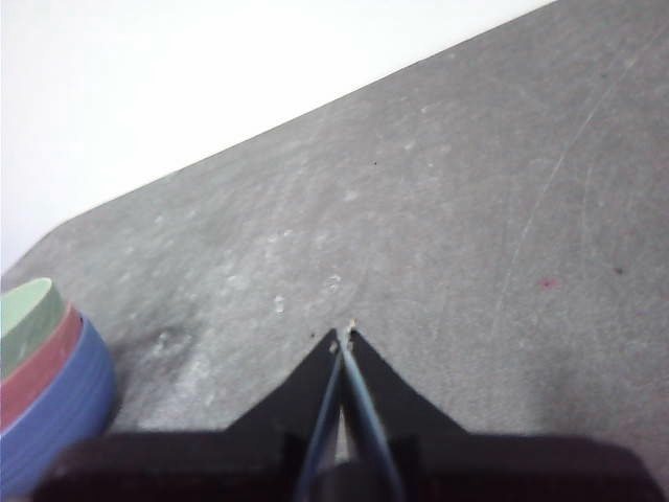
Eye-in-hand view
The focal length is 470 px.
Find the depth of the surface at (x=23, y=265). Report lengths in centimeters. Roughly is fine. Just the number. 87
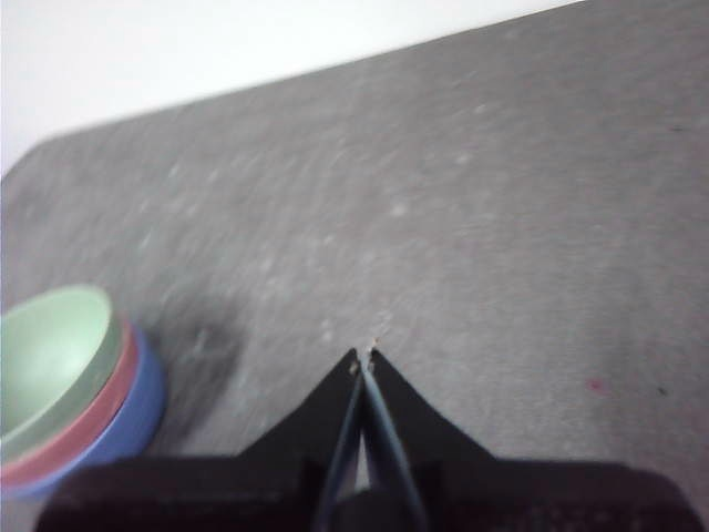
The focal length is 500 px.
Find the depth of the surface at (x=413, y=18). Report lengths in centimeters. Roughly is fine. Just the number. 68
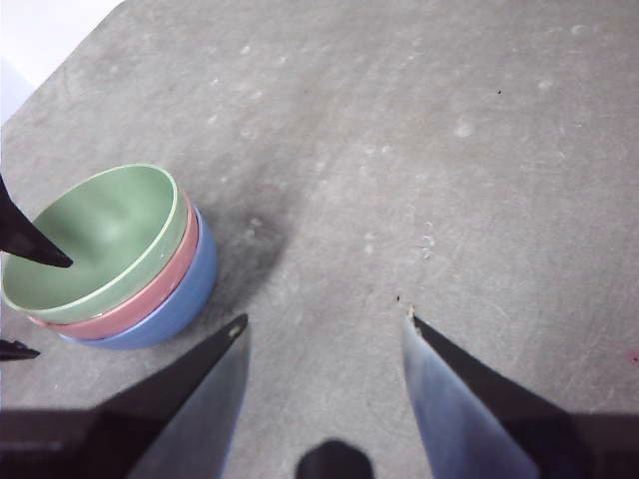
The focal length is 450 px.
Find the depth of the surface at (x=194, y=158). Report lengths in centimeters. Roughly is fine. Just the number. 54
